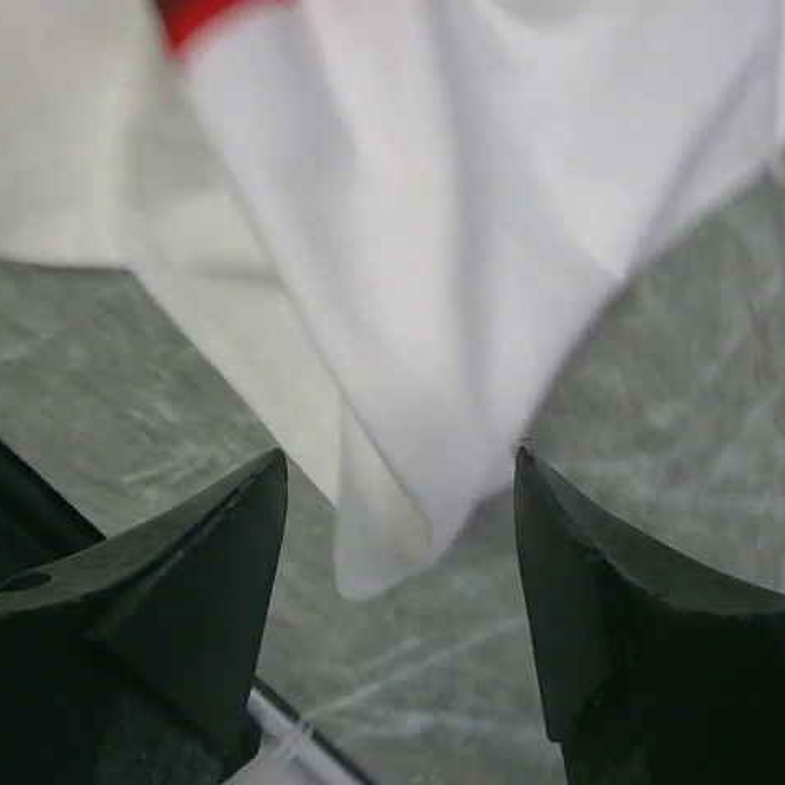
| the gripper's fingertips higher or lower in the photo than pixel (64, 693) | higher |
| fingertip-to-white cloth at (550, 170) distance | 156 mm |
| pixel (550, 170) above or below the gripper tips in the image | above |
